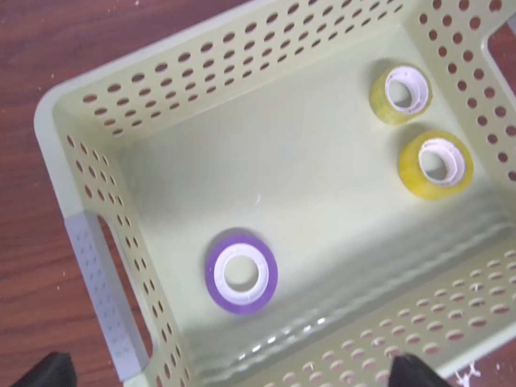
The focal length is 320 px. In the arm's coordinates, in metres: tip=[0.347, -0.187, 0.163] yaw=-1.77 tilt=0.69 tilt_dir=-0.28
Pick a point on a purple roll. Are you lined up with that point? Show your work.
Purple roll: pixel (240, 301)
Where the gripper would land if lowered straight down: (221, 295)
Offset right in the picture: about 0.014 m
Offset up in the picture: about -0.004 m
Picture right, in the arm's axes = (cos(yaw), sin(yaw)) = (cos(-1.77), sin(-1.77)) = (-0.198, -0.980)
Picture up, in the arm's axes = (-sin(yaw), cos(yaw)) = (0.980, -0.198)
Move = offset right * picture right + offset up * picture up = 0.014 * (-0.198, -0.980) + (-0.004) * (0.980, -0.198) = (-0.007, -0.013) m
Target = tip + move = (0.347, -0.187) + (-0.007, -0.013) = (0.340, -0.200) m
Length of the move = sqrt((-0.007)^2 + (-0.013)^2) = 0.015 m
Lined up (within 0.02 m)? 0.015 < 0.02, so yes
